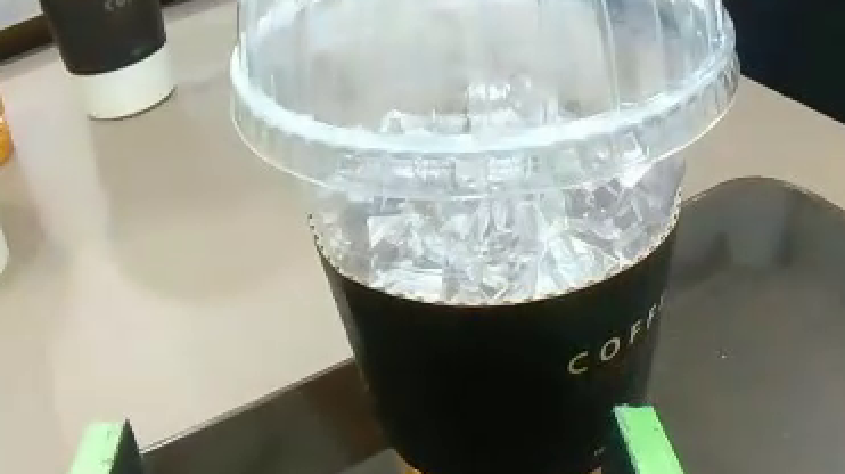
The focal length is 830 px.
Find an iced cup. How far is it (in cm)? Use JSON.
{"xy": [483, 55], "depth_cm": 11.7}
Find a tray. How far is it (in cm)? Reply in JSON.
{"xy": [807, 390], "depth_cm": 25.4}
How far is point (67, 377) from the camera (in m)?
0.294
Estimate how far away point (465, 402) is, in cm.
15.5
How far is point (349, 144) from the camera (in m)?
0.119
